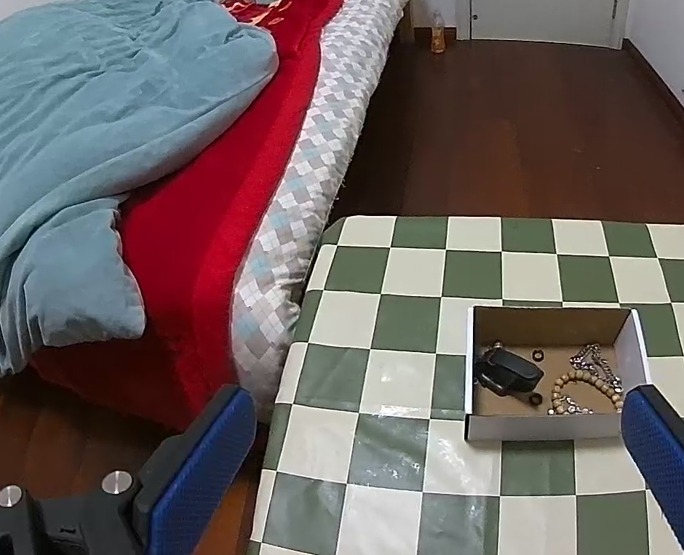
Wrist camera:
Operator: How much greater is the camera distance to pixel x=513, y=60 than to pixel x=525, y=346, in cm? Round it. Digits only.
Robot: 138
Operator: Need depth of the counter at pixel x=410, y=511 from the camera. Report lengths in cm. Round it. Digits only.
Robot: 38
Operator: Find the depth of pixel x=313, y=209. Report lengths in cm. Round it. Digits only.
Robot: 70
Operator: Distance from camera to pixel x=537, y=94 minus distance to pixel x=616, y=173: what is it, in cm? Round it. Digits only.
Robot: 38
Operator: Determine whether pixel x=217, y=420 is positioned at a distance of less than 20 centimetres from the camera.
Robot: yes
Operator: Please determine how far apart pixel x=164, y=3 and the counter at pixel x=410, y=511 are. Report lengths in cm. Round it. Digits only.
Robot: 142
